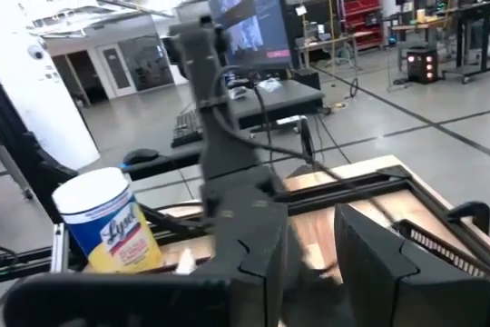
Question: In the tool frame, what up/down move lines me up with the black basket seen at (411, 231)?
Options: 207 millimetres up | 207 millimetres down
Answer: 207 millimetres down

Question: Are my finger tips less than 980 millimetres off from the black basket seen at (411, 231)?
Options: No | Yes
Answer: Yes

